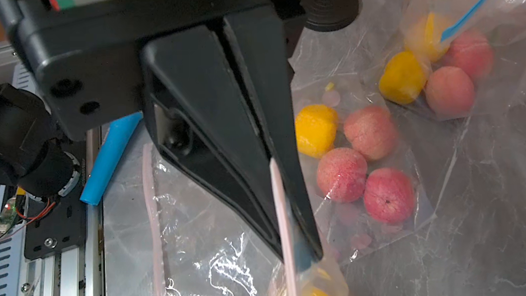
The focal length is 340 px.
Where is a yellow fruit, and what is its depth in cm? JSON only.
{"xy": [405, 72], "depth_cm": 45.3}
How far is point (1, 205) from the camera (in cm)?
44.3
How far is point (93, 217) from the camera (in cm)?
44.1
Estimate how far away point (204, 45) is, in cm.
9.8
